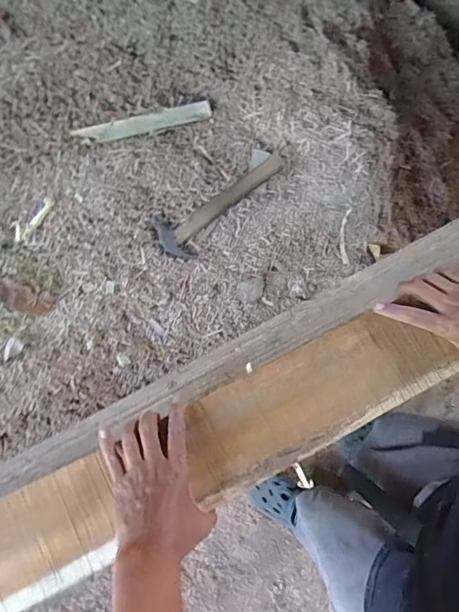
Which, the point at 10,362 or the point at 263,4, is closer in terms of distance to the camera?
the point at 10,362

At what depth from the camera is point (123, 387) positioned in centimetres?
73.5

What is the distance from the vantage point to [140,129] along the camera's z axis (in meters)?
0.77

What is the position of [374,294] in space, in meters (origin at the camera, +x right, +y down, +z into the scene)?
(0.210, -0.017, 0.629)

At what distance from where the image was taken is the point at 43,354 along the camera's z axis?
2.291 feet

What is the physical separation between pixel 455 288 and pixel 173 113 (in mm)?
558

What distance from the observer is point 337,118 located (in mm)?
832

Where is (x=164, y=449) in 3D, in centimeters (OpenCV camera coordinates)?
(-7.3, 16.1, 48.9)

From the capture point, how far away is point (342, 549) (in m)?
0.57

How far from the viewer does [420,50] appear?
1100 millimetres

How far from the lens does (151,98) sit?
2.516ft

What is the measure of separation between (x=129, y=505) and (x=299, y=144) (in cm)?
67.4

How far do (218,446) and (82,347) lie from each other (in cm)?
31.7

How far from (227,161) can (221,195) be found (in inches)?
2.85

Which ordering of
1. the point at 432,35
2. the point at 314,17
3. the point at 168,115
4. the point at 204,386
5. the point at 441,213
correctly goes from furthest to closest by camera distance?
the point at 432,35, the point at 441,213, the point at 314,17, the point at 168,115, the point at 204,386

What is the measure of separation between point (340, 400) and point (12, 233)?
22.67 inches

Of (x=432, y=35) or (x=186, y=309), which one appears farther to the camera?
(x=432, y=35)

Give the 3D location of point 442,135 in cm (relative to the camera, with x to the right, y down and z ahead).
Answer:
(51.6, -41.3, 105.5)

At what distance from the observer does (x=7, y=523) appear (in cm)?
49.0

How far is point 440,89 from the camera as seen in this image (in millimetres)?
1115

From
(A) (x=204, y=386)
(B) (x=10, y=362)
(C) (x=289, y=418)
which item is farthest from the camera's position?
(B) (x=10, y=362)

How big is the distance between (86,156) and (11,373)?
14.78 inches

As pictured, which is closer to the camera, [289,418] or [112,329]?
[289,418]
